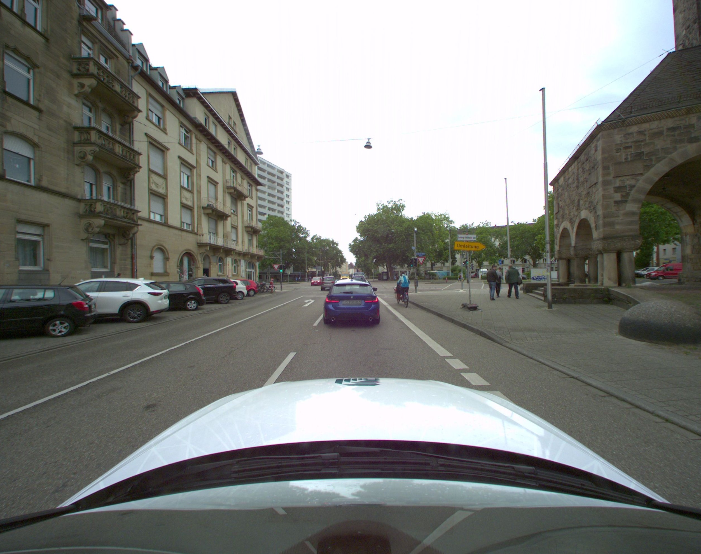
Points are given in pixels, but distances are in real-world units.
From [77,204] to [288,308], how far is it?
12.2 m

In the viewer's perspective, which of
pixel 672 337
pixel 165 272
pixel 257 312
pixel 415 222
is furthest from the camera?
pixel 415 222

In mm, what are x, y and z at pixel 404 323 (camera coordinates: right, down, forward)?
(1734, 1490, 8742)

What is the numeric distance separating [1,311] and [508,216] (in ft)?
77.5

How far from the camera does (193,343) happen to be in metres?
6.78

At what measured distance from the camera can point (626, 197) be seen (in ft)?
32.2

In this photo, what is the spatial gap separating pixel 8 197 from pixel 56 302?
7.75 metres

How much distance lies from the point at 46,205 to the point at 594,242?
79.4 feet

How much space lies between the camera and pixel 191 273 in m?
24.6

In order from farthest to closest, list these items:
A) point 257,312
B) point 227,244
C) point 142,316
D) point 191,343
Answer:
point 227,244 → point 257,312 → point 142,316 → point 191,343

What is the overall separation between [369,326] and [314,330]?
64.1 inches

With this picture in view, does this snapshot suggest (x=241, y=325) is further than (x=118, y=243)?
No

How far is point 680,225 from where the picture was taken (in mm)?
14002

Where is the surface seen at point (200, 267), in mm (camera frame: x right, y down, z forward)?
(-13947, -888, 25370)

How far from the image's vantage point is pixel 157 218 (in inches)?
807

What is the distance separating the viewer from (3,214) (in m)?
11.3

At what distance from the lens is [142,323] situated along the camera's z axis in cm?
1044

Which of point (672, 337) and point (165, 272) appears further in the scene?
point (165, 272)

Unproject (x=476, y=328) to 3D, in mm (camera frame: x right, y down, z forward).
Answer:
(3386, 1382, 7296)

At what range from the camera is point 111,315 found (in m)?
10.1

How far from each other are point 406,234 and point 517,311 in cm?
5871

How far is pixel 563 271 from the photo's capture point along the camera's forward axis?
1553 centimetres
